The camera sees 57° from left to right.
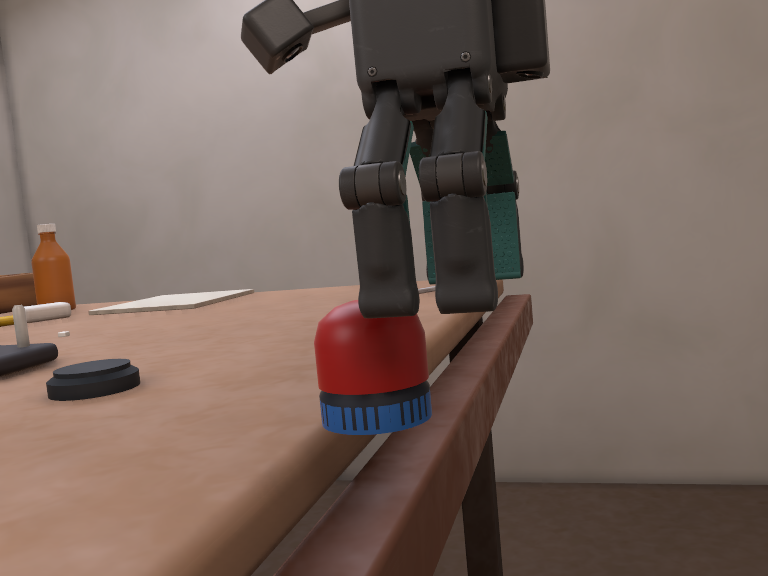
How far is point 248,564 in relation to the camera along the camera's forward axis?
306mm

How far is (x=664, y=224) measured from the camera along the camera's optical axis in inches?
82.94

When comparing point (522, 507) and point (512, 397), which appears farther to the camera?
point (512, 397)

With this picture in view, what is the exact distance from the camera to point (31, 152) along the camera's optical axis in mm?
2671

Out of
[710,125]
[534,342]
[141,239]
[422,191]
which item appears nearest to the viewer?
[422,191]

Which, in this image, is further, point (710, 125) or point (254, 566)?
point (710, 125)

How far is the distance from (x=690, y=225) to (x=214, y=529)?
206.7 cm

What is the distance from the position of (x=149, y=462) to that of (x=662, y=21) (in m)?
2.103

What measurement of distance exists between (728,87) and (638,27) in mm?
310

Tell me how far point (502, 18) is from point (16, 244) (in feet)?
9.093

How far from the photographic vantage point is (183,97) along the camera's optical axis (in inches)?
97.60

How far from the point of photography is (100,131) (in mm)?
2582

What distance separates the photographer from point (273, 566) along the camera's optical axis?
187.9cm

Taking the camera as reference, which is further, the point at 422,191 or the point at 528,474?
the point at 528,474

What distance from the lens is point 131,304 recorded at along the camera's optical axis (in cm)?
134.6

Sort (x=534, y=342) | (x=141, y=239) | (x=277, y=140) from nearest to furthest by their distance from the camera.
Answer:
(x=534, y=342) < (x=277, y=140) < (x=141, y=239)

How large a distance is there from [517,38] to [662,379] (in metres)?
2.064

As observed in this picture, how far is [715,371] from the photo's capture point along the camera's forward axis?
2114 millimetres

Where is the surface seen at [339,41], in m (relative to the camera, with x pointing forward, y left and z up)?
(2.309, 0.146, 0.808)

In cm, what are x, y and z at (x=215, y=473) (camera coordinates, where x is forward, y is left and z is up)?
(34.8, 8.3, -9.2)

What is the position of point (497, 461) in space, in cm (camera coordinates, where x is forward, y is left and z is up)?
(232.2, -37.4, -57.2)

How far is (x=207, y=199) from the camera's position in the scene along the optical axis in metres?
2.498

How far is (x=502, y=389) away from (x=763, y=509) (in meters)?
1.541
